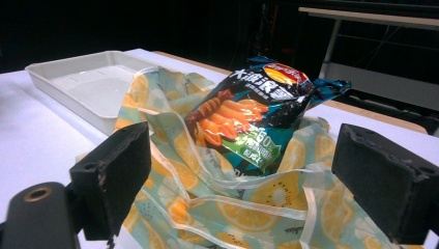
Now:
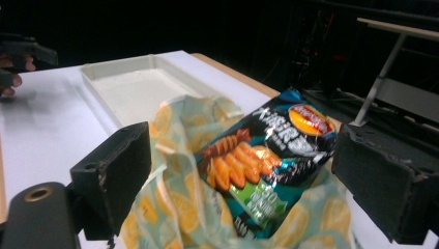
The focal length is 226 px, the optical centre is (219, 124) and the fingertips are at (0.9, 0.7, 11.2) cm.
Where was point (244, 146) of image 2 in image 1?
[229, 103]
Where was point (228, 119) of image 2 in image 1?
[203, 92]
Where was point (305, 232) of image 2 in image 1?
[305, 161]
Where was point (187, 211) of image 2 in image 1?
[183, 172]
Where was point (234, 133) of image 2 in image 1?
[215, 95]
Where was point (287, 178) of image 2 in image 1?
[277, 121]
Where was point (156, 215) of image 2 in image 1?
[152, 180]
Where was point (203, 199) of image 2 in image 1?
[199, 155]
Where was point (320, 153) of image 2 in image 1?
[300, 96]
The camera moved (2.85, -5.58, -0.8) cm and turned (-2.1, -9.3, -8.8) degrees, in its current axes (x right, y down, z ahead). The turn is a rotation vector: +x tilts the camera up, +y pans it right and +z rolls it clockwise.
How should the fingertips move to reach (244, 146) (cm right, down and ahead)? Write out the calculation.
Match in image 1: (229, 103)
Lens distortion: small
Corrected for the turn = (229, 103) rotated by (2.1, 9.3, 8.8) degrees = (270, 99)
Parallax in y = 99 - 146 = -47 px
Pixels from centre = 99 - 124 = -25 px
Depth = (focal length × move down - pixels from centre × move ahead) / parallax = (226 × (-5.58) - (-25) × (-0.8)) / (-47) = (-1261.08 - 20) / (-47) = -1281.08 / (-47) = 27.3 cm
Right of the camera = (x - centre x) × depth / focal length = (244 - 219) × 27.3 / 226 = 3.0 cm
Down from the camera = (y - centre y) × depth / focal length = (146 - 124) × 27.3 / 226 = 2.7 cm
Offset = (right, down, depth) - fingertips = (3.0, 2.7, 27.3) - (0.9, 0.7, 11.2) = (2.1, 2.0, 16.1) cm
Would the fingertips close on that exact spot? no
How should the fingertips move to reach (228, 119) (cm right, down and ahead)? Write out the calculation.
Match in image 1: (203, 92)
Lens distortion: small
Corrected for the turn = (203, 92) rotated by (2.1, 9.3, 8.8) degrees = (245, 84)
Parallax in y = 84 - 119 = -35 px
Pixels from centre = 84 - 124 = -40 px
Depth = (focal length × move down - pixels from centre × move ahead) / parallax = (226 × (-5.58) - (-40) × (-0.8)) / (-35) = (-1261.08 - 32) / (-35) = -1293.08 / (-35) = 36.9 cm
Right of the camera = (x - centre x) × depth / focal length = (228 - 219) × 36.9 / 226 = 1.5 cm
Down from the camera = (y - centre y) × depth / focal length = (119 - 124) × 36.9 / 226 = -0.8 cm
Offset = (right, down, depth) - fingertips = (1.5, -0.8, 36.9) - (0.9, 0.7, 11.2) = (0.6, -1.5, 25.7) cm
Would the fingertips close on that exact spot? no
